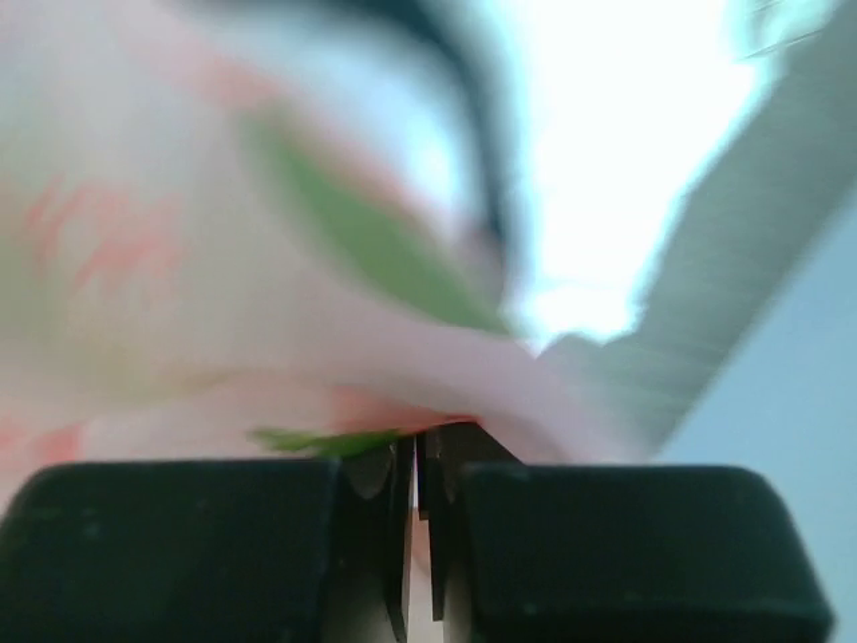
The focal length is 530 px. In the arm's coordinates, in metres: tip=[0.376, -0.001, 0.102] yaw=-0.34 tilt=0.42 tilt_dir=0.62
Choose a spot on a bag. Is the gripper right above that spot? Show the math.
Bag: at (228, 287)
Where the gripper would land: (380, 279)
Error right in the picture: about -0.056 m
Error up in the picture: about 0.006 m
Picture right, in the arm's axes = (cos(yaw), sin(yaw)) = (cos(-0.34), sin(-0.34)) = (0.943, -0.333)
Picture up, in the arm's axes = (-sin(yaw), cos(yaw)) = (0.333, 0.943)
Move = error right * picture right + error up * picture up = -0.056 * (0.943, -0.333) + 0.006 * (0.333, 0.943) = (-0.051, 0.024) m
Goal = tip + move = (0.376, -0.001) + (-0.051, 0.024) = (0.325, 0.023) m
Length of the move = sqrt((-0.051)^2 + 0.024^2) = 0.056 m
Lined up (within 0.02 m)? 0.056 >= 0.02, so no
